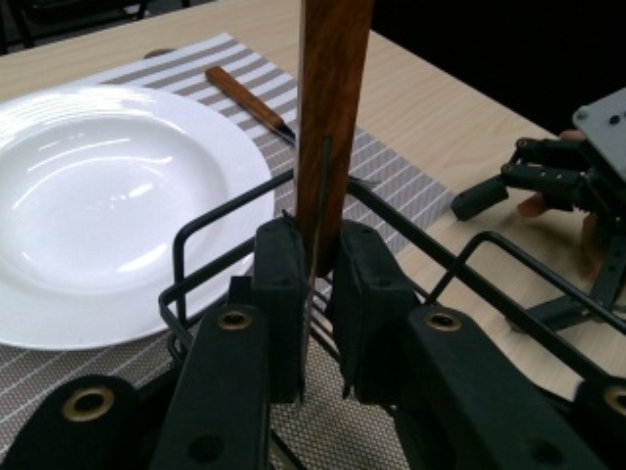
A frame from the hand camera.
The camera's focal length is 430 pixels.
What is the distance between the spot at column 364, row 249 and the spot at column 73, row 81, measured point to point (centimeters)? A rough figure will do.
37 centimetres

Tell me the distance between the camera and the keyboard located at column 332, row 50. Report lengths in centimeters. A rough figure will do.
I can't find the keyboard in this picture.

